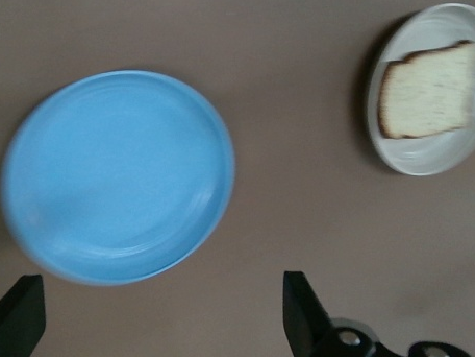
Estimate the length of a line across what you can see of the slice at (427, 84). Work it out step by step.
Physical size ≈ 9.9 cm
Edges: (427, 50), (427, 135)
Size in the image = 135 − 50 = 85 px
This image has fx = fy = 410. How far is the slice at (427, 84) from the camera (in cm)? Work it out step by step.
Depth = focal length × physical size / size in the image = 410 × 9.9 / 85 = 47.8 cm
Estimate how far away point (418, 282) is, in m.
0.56
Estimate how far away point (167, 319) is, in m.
0.44
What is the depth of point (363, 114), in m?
0.46
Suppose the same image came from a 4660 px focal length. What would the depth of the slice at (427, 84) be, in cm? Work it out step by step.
Depth = focal length × physical size / size in the image = 4660 × 9.9 / 85 = 542.8 cm
